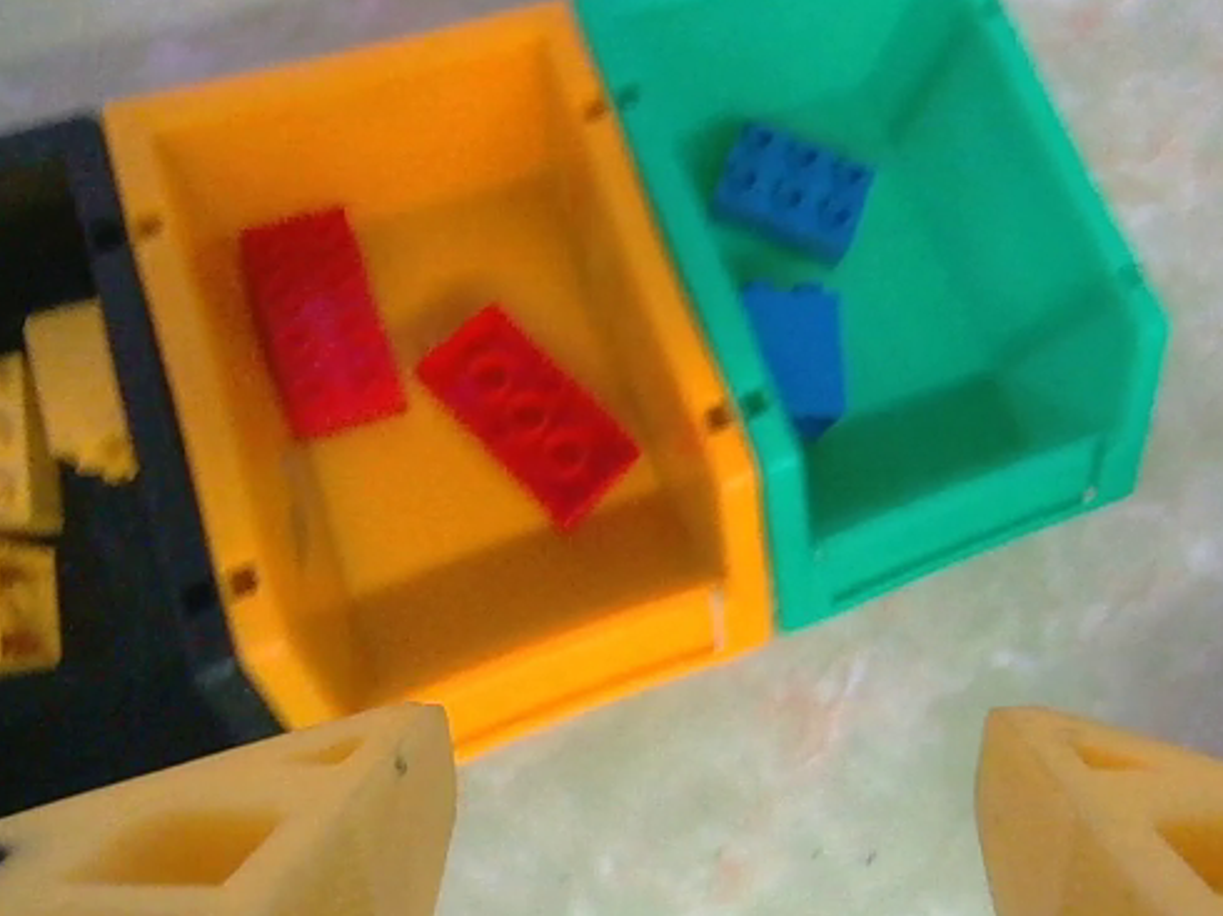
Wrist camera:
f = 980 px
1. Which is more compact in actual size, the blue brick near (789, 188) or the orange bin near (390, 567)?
the blue brick
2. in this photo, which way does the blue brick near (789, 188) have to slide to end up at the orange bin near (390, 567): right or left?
left
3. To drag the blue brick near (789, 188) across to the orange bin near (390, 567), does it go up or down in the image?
down
